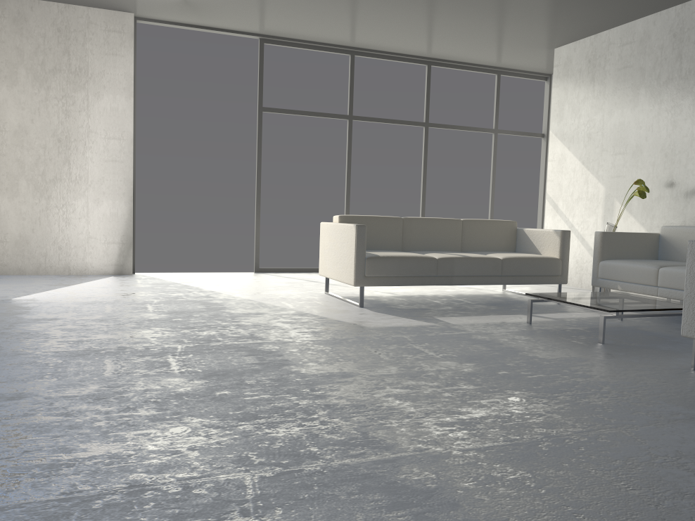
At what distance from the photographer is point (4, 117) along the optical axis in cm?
563

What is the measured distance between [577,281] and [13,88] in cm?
567

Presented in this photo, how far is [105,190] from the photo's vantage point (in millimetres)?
5981

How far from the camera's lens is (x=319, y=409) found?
2.10 m

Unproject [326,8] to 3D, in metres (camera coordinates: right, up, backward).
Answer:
(-0.19, 2.26, -5.61)

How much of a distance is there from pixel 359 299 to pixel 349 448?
272 cm

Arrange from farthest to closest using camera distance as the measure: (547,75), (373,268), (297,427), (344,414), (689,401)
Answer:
(547,75)
(373,268)
(689,401)
(344,414)
(297,427)

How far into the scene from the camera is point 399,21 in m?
5.92

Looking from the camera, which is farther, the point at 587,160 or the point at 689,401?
the point at 587,160

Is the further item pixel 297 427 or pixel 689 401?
pixel 689 401

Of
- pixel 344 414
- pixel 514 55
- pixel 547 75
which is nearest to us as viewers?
pixel 344 414

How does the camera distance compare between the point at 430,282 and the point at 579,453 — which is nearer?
the point at 579,453

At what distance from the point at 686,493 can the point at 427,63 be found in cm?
642

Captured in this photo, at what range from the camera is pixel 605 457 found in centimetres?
175

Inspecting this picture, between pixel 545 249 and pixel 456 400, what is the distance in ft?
10.7

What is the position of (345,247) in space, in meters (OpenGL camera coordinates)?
(-0.01, 0.09, -4.57)

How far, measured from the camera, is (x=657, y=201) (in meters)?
5.40

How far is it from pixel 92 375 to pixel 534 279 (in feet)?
11.7

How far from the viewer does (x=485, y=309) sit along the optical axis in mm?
4579

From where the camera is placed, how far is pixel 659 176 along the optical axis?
538 centimetres

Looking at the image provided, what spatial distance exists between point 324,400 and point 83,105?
4780 millimetres

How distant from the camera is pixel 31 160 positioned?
18.8ft

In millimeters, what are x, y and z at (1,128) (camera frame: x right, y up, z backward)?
(-3115, 1189, -5630)
